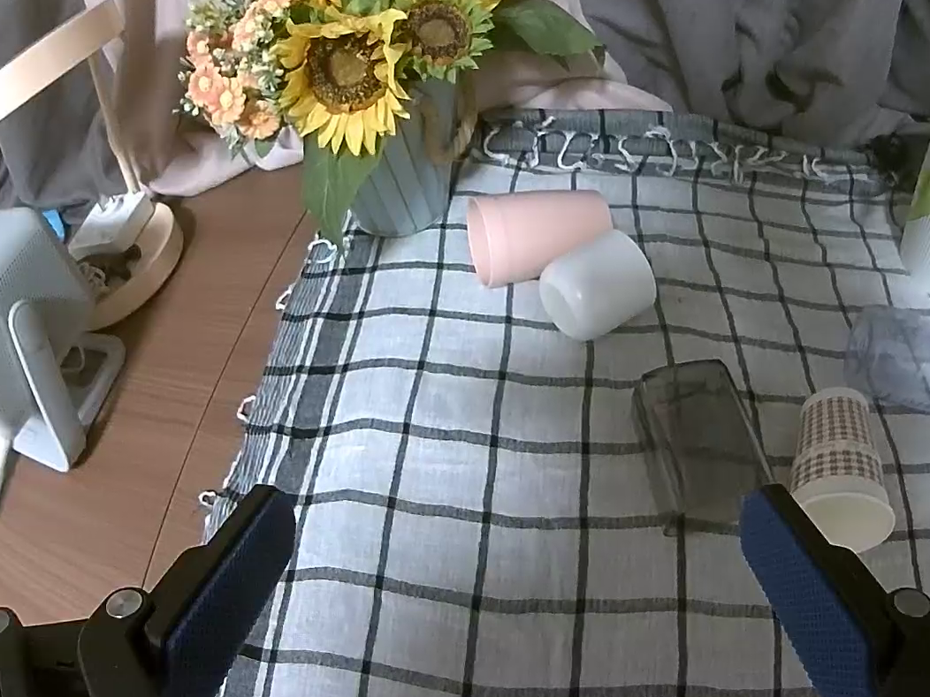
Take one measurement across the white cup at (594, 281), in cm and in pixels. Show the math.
Actual span ≈ 6.5 cm
Opposite edges: (576, 248), (618, 327)
Span in the image = sqrt((618 - 576)^2 + (327 - 248)^2) = 89 px
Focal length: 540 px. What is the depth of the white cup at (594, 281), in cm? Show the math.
Depth = focal length * actual span / span in the image = 540 * 6.5 / 89 = 39.4 cm
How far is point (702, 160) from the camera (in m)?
0.543
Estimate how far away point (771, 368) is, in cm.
38.6
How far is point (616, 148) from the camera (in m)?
0.547
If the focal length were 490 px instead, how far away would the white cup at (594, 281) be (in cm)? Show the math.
Depth = focal length * actual span / span in the image = 490 * 6.5 / 89 = 35.8 cm
